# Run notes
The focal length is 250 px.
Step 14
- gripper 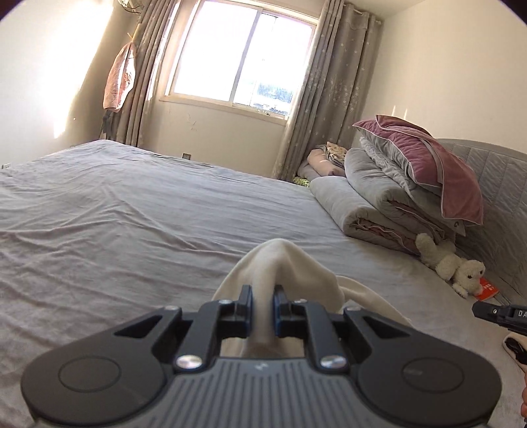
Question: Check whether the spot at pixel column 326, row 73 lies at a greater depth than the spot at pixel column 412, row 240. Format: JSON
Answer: {"result": true}

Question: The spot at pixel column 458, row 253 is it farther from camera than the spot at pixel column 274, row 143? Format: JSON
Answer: {"result": false}

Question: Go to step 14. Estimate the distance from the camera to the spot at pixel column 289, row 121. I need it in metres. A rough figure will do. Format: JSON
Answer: {"result_m": 2.3}

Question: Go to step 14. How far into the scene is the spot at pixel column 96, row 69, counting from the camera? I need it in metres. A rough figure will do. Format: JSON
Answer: {"result_m": 1.5}

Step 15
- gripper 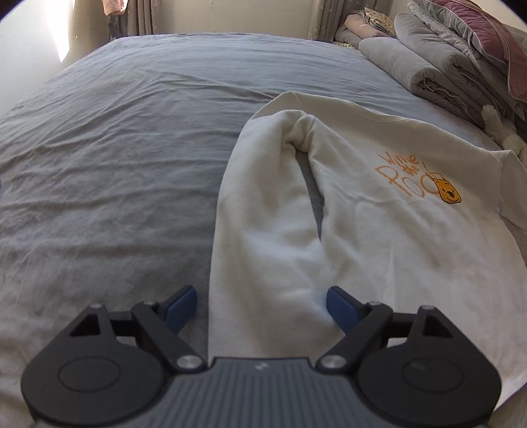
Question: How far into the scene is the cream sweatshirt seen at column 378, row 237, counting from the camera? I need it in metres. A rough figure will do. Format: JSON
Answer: {"result_m": 0.2}

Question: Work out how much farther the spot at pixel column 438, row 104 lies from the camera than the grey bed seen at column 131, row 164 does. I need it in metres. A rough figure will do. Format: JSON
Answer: {"result_m": 0.4}

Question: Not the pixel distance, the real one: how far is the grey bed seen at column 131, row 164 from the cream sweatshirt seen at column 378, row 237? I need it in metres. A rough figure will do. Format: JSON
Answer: {"result_m": 0.3}

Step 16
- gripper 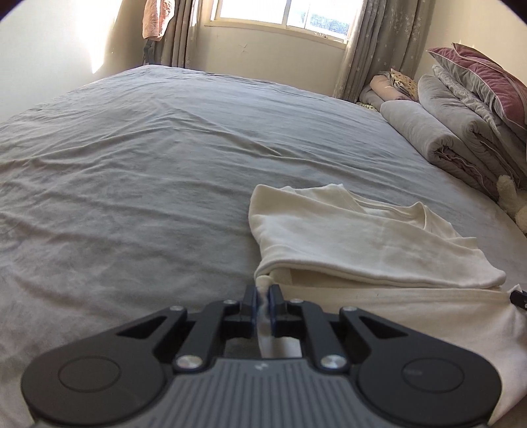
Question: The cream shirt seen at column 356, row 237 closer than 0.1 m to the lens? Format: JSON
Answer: {"result": false}

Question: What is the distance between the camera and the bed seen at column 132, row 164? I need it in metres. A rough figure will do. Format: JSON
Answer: {"result_m": 0.3}

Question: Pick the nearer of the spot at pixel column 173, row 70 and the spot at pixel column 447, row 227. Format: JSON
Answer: {"result": "spot at pixel column 447, row 227"}

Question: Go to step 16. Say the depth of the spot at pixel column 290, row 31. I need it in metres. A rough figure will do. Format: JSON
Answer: {"result_m": 1.7}

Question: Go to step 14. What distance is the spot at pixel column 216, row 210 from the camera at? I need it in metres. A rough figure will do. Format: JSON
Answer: {"result_m": 0.7}

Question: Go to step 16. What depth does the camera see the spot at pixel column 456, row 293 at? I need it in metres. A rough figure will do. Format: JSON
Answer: {"result_m": 0.2}

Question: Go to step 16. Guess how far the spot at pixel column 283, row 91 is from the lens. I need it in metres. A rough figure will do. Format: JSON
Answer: {"result_m": 1.0}

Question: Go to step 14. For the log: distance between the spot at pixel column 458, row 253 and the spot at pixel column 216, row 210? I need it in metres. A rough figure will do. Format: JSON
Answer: {"result_m": 1.0}

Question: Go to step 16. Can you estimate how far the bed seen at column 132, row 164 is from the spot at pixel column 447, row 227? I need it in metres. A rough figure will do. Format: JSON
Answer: {"result_m": 0.5}

